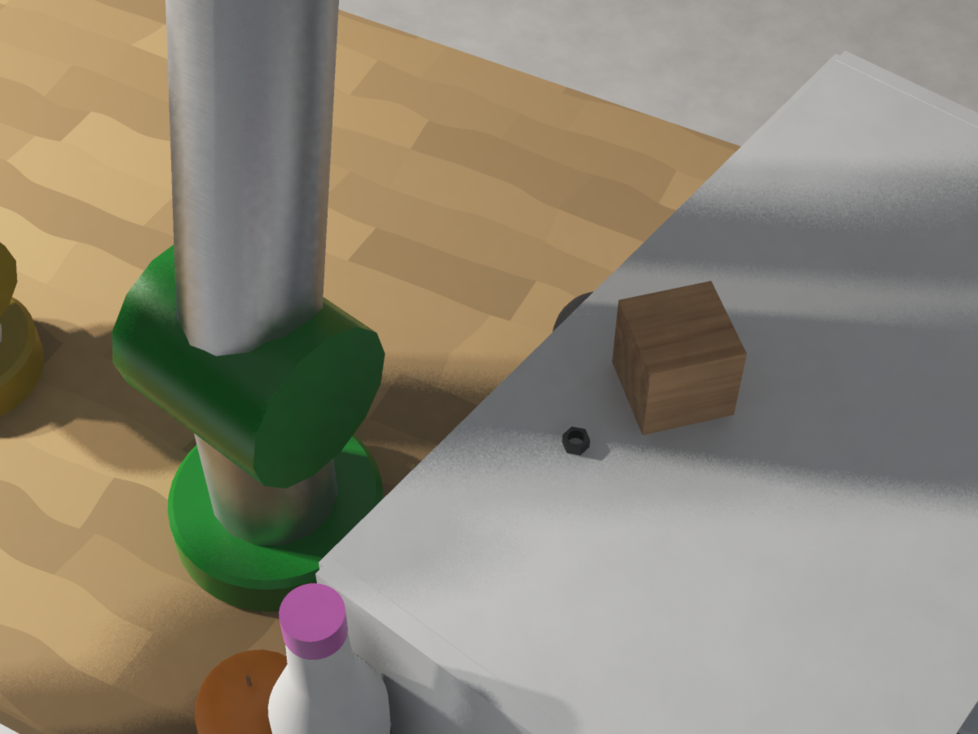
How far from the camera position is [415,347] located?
108.7 cm

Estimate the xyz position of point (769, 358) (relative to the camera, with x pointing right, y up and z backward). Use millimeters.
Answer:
(155, 5, -842)

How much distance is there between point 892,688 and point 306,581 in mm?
369

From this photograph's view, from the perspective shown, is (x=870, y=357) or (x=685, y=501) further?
(x=870, y=357)

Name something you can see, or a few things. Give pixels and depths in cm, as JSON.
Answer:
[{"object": "block", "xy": [677, 357], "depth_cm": 77.6}]

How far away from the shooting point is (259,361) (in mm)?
801

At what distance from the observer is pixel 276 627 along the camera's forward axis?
3.106ft

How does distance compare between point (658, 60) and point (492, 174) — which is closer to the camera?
point (492, 174)

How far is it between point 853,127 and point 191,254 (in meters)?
0.433

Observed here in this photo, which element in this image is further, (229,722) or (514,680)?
(229,722)

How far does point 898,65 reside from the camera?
7.666 ft

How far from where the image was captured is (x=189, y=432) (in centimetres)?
104.0

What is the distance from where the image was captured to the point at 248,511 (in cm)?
91.4

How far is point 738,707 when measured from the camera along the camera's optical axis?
0.712m

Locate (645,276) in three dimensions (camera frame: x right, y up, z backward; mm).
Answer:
(90, 52, -880)

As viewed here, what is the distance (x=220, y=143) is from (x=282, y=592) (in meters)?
0.325

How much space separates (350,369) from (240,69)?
0.687ft

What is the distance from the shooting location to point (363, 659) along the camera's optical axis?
768mm
